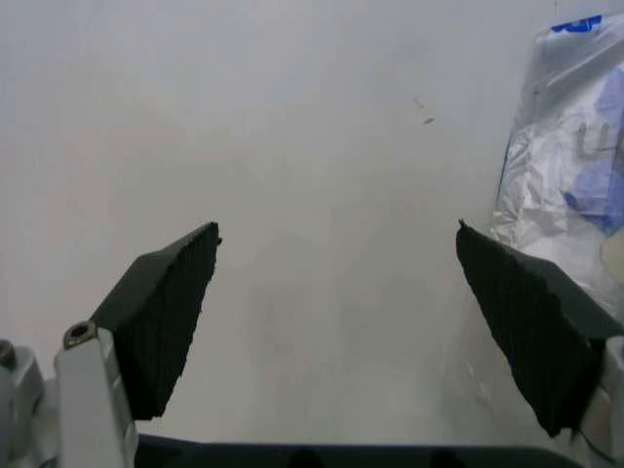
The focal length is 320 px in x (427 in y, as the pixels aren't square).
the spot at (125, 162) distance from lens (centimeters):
35.7
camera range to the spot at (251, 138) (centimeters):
35.3
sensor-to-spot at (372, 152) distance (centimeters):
35.8
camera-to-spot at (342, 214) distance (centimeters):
37.7
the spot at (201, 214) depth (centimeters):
37.5
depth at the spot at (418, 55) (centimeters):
33.1
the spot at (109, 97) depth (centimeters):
33.8
